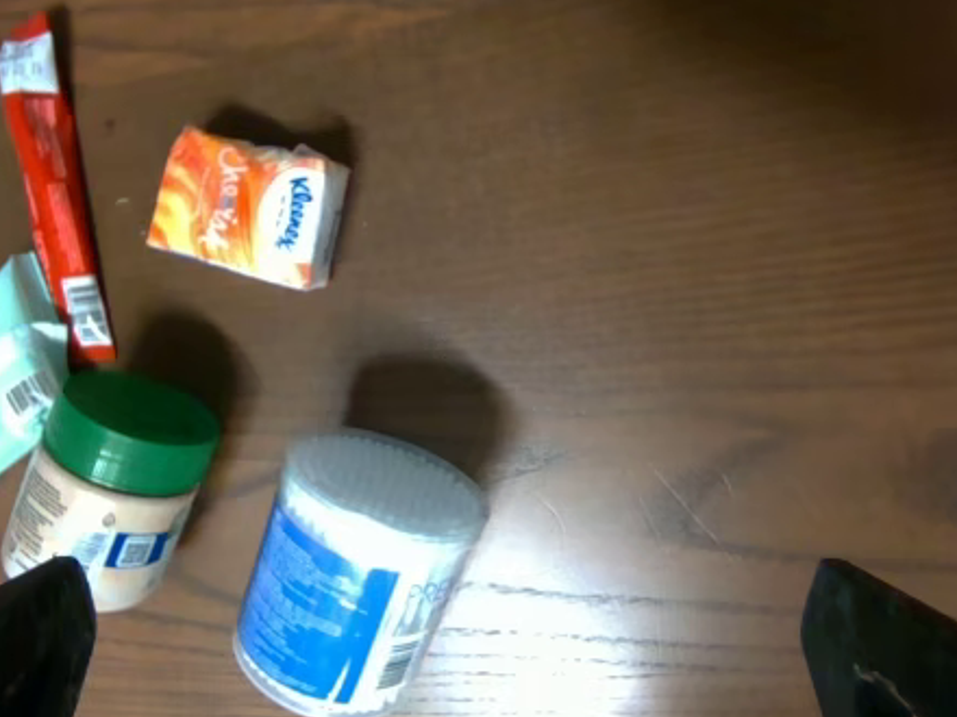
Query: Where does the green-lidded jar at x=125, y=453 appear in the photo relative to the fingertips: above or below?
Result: above
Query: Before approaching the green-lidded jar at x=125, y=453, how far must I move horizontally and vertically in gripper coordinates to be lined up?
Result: 12.0cm to the left; 7.0cm down
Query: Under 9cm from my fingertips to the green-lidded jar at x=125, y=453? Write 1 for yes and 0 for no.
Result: 0
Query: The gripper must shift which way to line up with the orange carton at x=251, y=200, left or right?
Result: left
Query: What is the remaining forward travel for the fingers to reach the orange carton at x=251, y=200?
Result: 20.3cm
